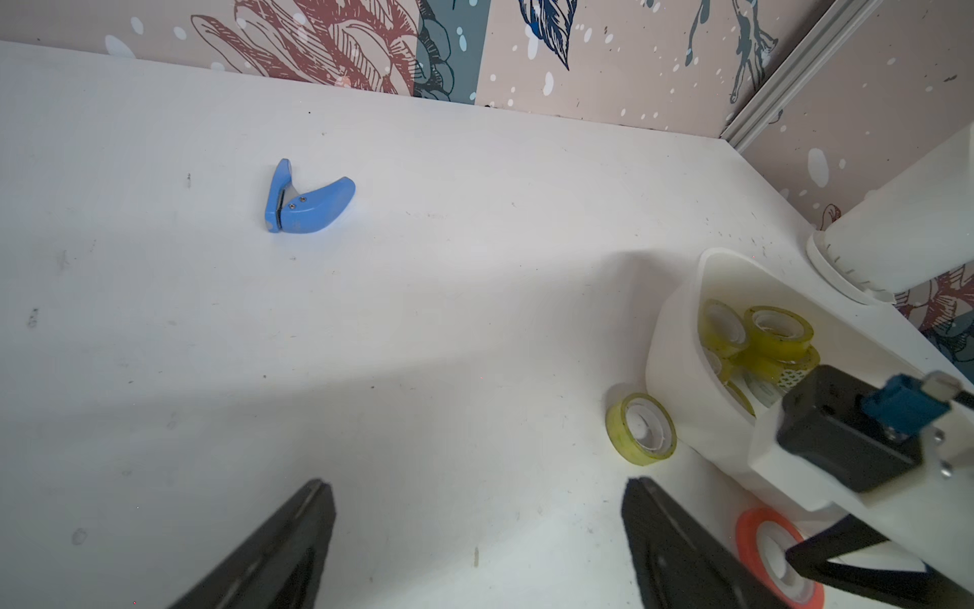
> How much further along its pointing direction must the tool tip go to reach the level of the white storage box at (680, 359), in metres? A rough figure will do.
0.13
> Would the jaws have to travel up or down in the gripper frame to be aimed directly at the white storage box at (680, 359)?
down
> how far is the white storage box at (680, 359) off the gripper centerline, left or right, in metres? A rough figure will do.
0.14 to the right
